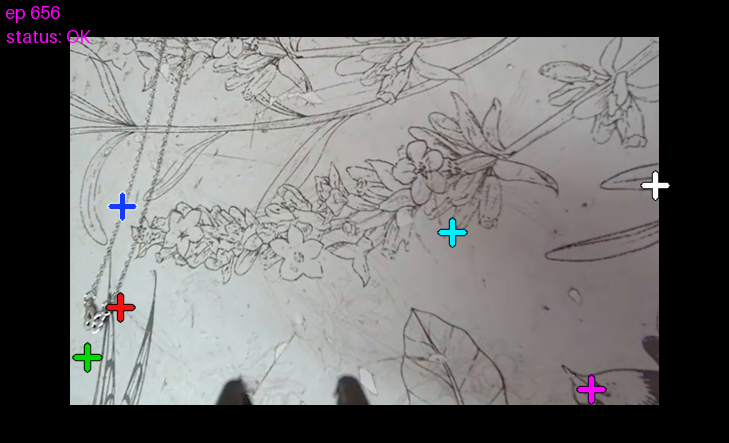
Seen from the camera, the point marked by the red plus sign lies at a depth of 0.212 meters.
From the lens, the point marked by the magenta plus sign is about 0.187 meters away.
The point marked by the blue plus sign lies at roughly 0.215 meters from the camera.
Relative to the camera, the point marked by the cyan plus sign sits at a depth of 0.195 meters.
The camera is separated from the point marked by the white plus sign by 0.187 meters.
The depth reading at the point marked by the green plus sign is 0.213 meters.
